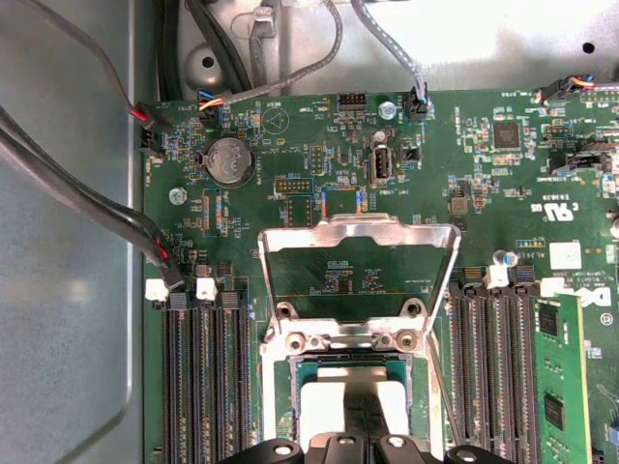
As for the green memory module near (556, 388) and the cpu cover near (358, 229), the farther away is the green memory module.
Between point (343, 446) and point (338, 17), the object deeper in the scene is point (338, 17).
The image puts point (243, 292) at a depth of 168 millimeters.
